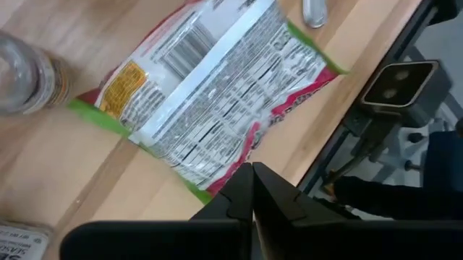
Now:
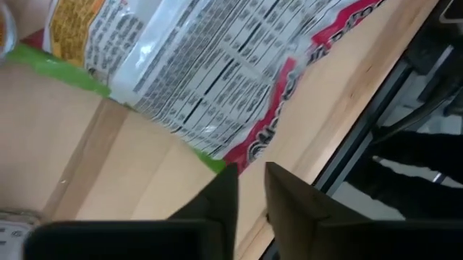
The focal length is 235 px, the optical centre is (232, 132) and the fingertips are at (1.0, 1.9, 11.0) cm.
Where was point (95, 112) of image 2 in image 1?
[114, 148]
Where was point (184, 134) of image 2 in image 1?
[181, 168]
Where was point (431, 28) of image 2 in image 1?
[357, 106]
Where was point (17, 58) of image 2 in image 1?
[71, 109]
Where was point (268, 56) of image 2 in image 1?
[242, 120]
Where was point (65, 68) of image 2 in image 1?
[104, 117]
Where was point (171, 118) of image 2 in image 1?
[174, 157]
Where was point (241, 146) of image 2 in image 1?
[220, 180]
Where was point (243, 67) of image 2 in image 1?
[225, 126]
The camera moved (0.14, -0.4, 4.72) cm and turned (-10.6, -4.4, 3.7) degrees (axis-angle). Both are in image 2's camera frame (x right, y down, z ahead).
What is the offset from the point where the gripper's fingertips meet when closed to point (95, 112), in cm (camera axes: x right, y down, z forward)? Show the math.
Same point in image 1: (114, 148)
Lens distortion: small
With the camera's turn undone = (114, 148) rotated by (10.6, 4.4, -3.7) degrees = (135, 111)
Shift in x = 135 - 95 = 40 px
Pixels from centre = 135 - 232 = -97 px
Depth = (focal length * move right - pixels from centre * move ahead) / shift = (235 * 0.14 - (-97) * 4.72) / 40 = (32.9 - (-457.84)) / 40 = 490.74 / 40 = 12.3 cm
Right of the camera = (x - centre x) * depth / focal length = (95 - 232) * 12.3 / 235 = -7.2 cm
Down from the camera = (y - centre y) * depth / focal length = (112 - 132) * 12.3 / 235 = -1.0 cm
From the fingertips = (right, down, depth) - fingertips = (-7.2, -1.0, 12.3) - (1.0, 1.9, 11.0) = (-8.2, -2.9, 1.3) cm
Would the fingertips close on that exact spot? no
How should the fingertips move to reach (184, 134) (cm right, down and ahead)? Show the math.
Same point in image 1: (181, 168)
Lens distortion: small
With the camera's turn undone = (181, 168) rotated by (10.6, 4.4, -3.7) degrees = (201, 127)
Shift in x = 201 - 184 = 17 px
Pixels from centre = 201 - 232 = -31 px
Depth = (focal length * move right - pixels from centre * move ahead) / shift = (235 * 0.14 - (-31) * 4.72) / 17 = (32.9 - (-146.32)) / 17 = 179.22 / 17 = 10.5 cm
Right of the camera = (x - centre x) * depth / focal length = (184 - 232) * 10.5 / 235 = -2.1 cm
Down from the camera = (y - centre y) * depth / focal length = (134 - 132) * 10.5 / 235 = 0.1 cm
From the fingertips = (right, down, depth) - fingertips = (-2.1, 0.1, 10.5) - (1.0, 1.9, 11.0) = (-3.1, -1.8, -0.5) cm
Would the fingertips close on that exact spot? no
